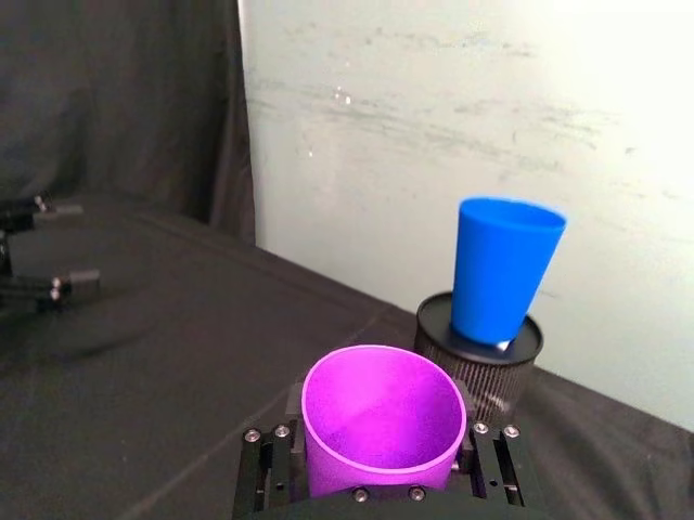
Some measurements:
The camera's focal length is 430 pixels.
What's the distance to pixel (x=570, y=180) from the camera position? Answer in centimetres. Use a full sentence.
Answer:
From the lens, pixel (x=570, y=180) is about 58.8 centimetres away.
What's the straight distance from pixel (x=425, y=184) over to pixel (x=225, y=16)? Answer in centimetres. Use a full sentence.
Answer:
Taking depth into account, pixel (x=425, y=184) and pixel (x=225, y=16) are 51.7 centimetres apart.
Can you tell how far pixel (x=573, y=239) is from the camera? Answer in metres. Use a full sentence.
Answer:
The distance from the camera to pixel (x=573, y=239) is 0.609 metres.
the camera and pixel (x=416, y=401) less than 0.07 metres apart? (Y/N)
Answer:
N
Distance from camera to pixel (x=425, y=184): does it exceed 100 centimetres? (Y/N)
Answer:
N
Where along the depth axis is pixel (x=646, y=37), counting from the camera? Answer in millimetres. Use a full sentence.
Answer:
The depth of pixel (x=646, y=37) is 492 millimetres.
